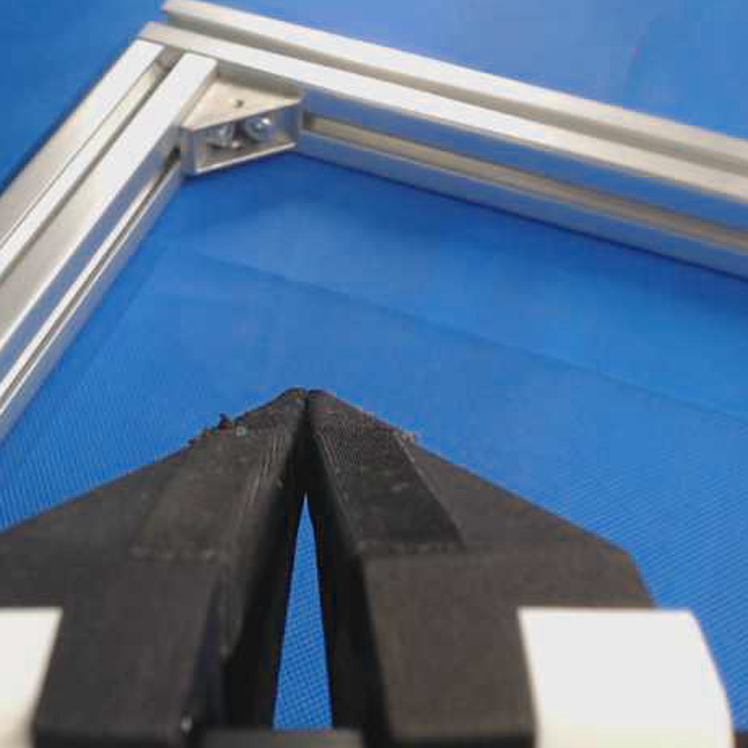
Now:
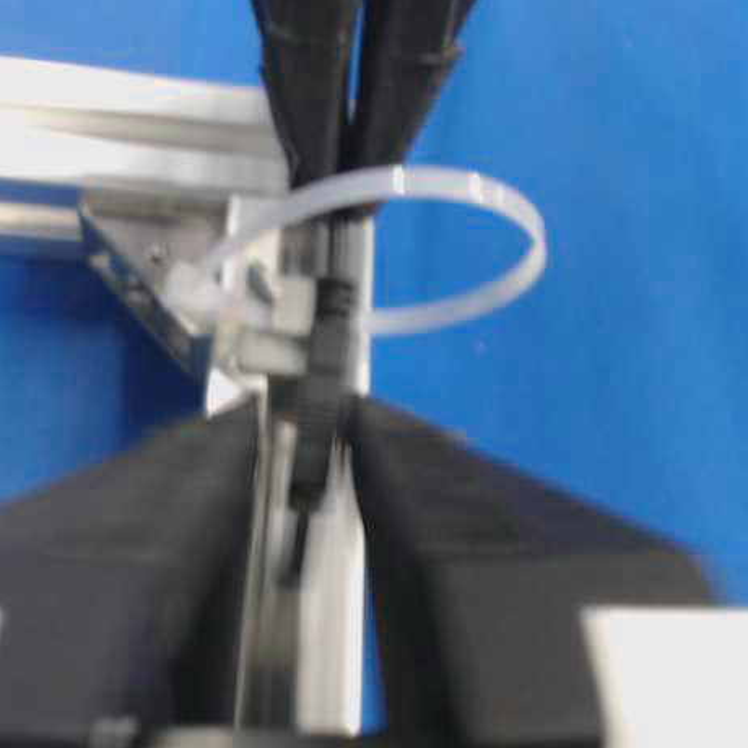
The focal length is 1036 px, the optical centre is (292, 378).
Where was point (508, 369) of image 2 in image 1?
out of view
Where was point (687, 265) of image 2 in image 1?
out of view
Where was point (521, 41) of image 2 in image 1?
out of view
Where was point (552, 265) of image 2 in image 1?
out of view
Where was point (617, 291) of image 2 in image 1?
out of view
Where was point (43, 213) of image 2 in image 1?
out of view
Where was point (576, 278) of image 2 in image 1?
out of view
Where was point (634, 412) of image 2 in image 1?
out of view
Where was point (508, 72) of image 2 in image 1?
out of view
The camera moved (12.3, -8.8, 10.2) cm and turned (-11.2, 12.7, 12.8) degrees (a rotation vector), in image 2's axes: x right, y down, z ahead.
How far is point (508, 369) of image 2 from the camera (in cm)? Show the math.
Same point in image 1: out of view, so can't triangulate
Depth by eye ≈ 22.3 cm
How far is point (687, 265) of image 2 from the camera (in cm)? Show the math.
Same point in image 1: out of view, so can't triangulate
Depth by eye ≈ 24.2 cm
